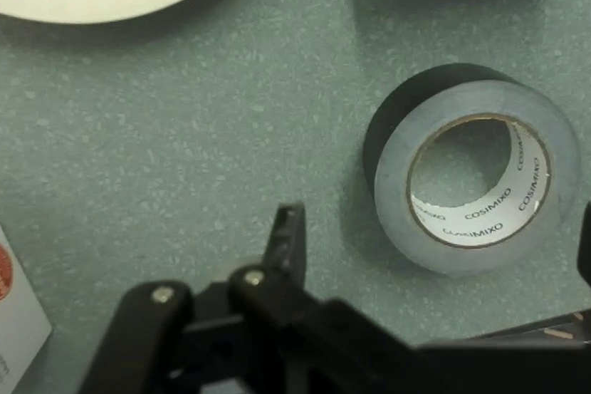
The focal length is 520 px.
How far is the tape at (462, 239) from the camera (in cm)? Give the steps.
True size ≈ 11.2 cm
Edges: (373, 197), (572, 132)
Size in the image = √((572 − 373)² + (197 − 132)²) = 209 px
Distance from the camera = focal length × true size / size in the image = 520 × 11.2 / 209 = 27.9 cm
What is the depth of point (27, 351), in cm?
32.6
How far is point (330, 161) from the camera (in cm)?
33.1
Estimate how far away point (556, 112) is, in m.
0.276
